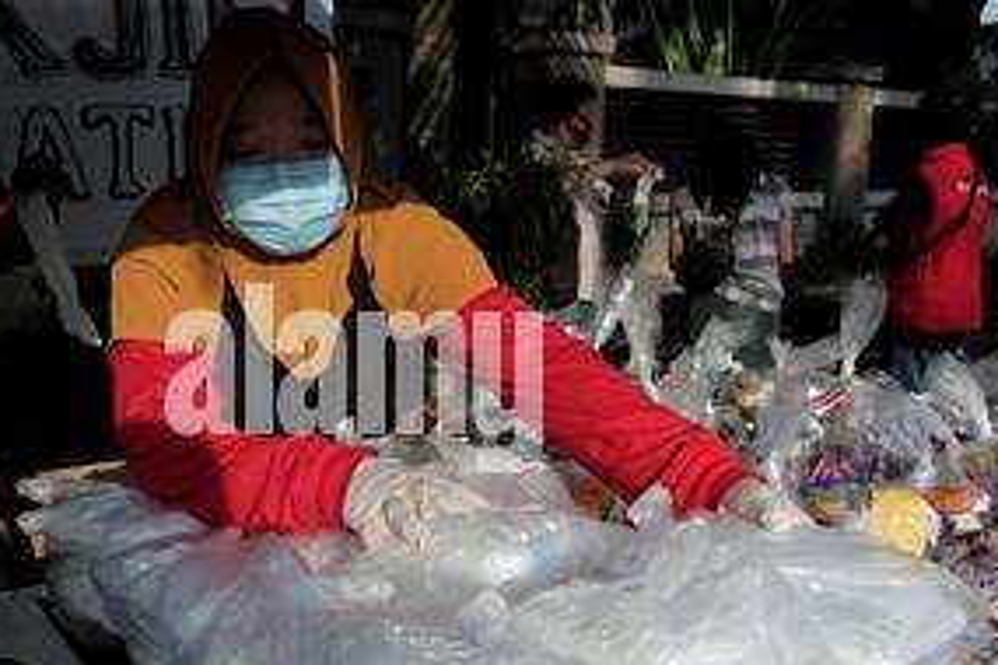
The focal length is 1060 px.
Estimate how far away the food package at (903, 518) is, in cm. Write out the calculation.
Edge pixels: (864, 522), (941, 522)
Real size ≈ 10.3 cm
Size in the image = 941 − 864 = 77 px
Depth = focal length × real size / size in the image = 1060 × 10.3 / 77 = 141.8 cm
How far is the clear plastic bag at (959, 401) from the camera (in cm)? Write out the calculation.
Edge pixels: (933, 358), (989, 439)
Real size ≈ 17.0 cm
Size in the image = √((989 − 933)² + (439 − 358)²) = 98 px
Depth = focal length × real size / size in the image = 1060 × 17.0 / 98 = 183.9 cm
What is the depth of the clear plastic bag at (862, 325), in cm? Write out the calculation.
Edge pixels: (862, 275), (853, 375)
Real size ≈ 19.8 cm
Size in the image = √((862 − 853)² + (375 − 275)²) = 100 px
Depth = focal length × real size / size in the image = 1060 × 19.8 / 100 = 209.9 cm
